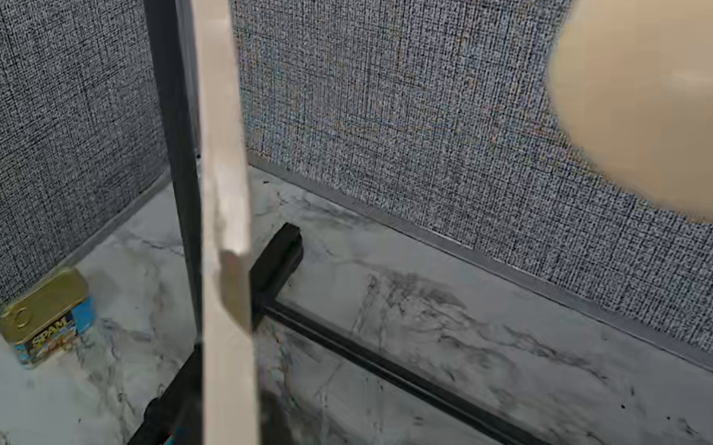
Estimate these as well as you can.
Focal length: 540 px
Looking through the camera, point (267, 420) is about 9 centimetres away.
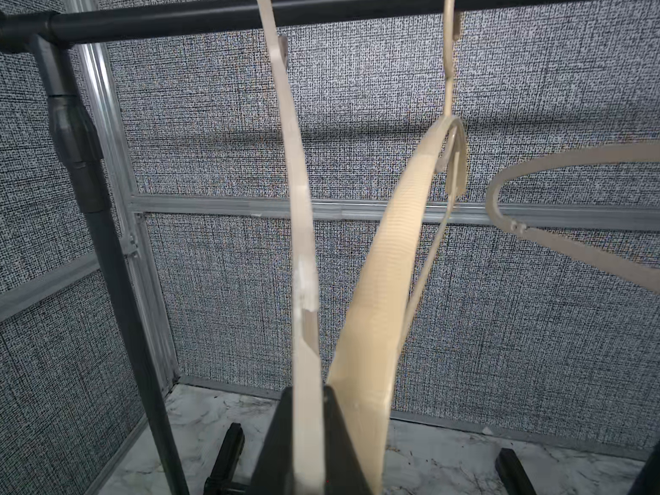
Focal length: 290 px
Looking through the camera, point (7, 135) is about 40 centimetres away.
